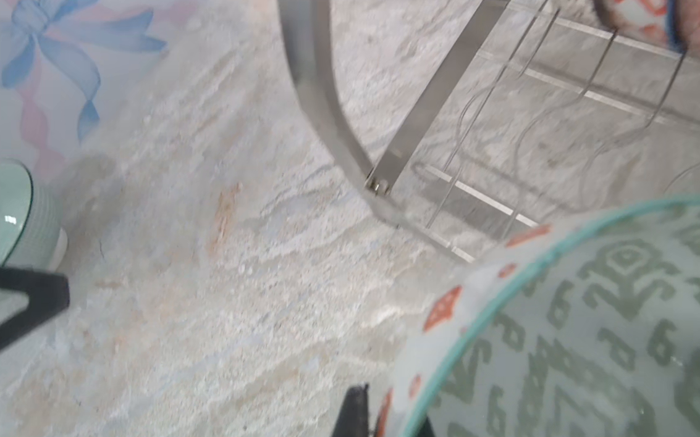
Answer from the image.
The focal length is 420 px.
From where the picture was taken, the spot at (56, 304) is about 7.9 in away.
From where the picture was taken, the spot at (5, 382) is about 14.1 in away.
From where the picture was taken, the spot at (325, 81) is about 6.5 in away.
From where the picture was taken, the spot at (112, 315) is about 13.6 in away.
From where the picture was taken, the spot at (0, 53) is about 16.2 in away.
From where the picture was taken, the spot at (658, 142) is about 9.4 in away.
